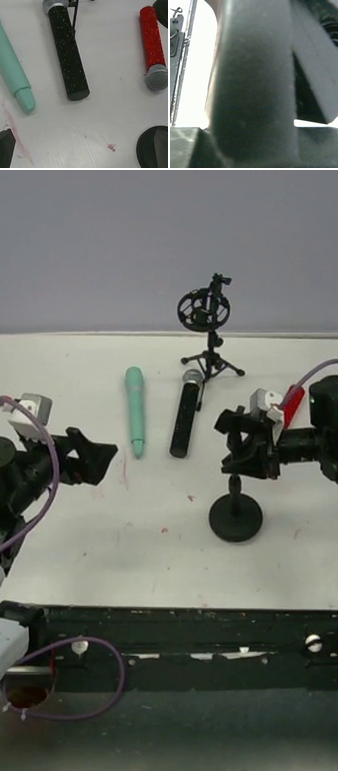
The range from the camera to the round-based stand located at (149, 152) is 42.9 centimetres.
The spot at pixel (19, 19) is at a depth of 49.4 centimetres.
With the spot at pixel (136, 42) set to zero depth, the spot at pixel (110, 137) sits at -16.0 centimetres.
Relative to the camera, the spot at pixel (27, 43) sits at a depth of 47.1 centimetres.
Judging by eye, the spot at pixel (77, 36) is 53.0 centimetres from the camera.
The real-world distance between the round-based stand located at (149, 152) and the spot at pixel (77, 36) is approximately 27.3 centimetres.
